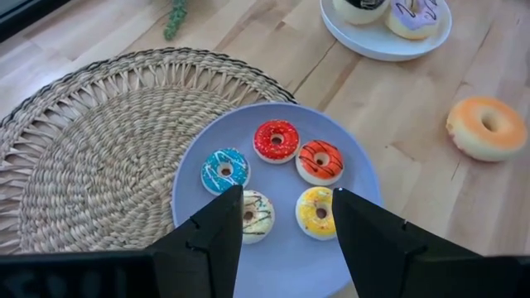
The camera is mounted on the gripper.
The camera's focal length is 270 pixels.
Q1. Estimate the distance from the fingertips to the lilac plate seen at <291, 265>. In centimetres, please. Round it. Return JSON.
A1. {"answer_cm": 16}

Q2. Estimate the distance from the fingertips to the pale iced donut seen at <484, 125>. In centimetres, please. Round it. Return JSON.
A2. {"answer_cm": 34}

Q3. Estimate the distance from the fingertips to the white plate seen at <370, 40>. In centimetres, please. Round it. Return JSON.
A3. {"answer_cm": 37}

